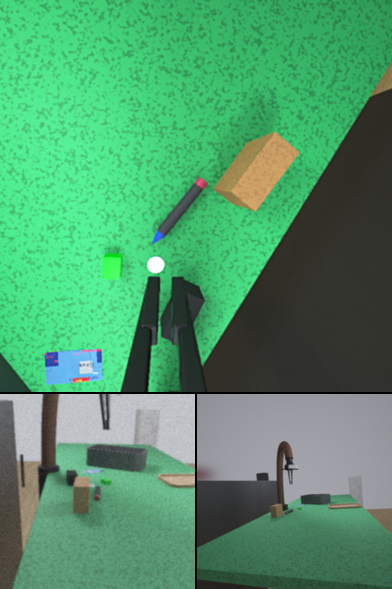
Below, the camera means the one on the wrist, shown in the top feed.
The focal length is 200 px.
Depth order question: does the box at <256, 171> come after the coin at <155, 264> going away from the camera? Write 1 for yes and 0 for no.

0

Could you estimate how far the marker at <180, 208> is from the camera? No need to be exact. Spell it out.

two hundred eighty-nine millimetres

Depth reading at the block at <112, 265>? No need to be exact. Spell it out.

two hundred seventy-four millimetres

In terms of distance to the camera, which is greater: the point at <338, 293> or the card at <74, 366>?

the point at <338, 293>

